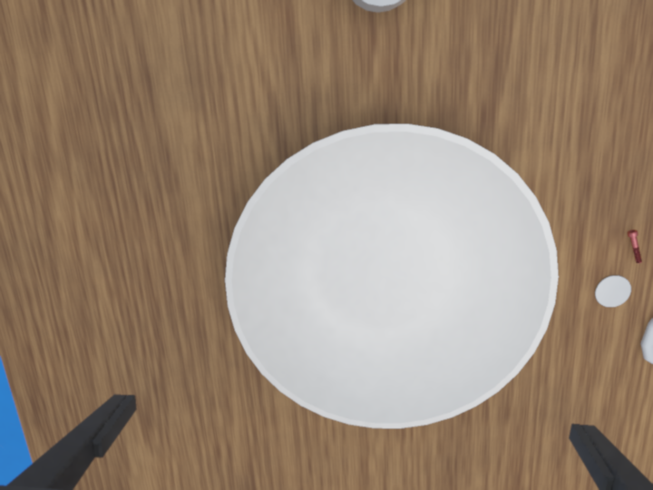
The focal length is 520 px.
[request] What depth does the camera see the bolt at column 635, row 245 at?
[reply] The bolt at column 635, row 245 sits about 25.9cm away.
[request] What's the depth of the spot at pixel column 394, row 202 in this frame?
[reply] The depth is 25.8cm.
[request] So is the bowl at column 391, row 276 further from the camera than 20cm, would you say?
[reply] Yes
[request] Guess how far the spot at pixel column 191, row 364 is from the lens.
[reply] Estimated at 29.9cm.
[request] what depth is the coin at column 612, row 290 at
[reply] Somewhere near 27.0cm.
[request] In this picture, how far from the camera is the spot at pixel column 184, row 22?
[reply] It's about 23.9cm away.
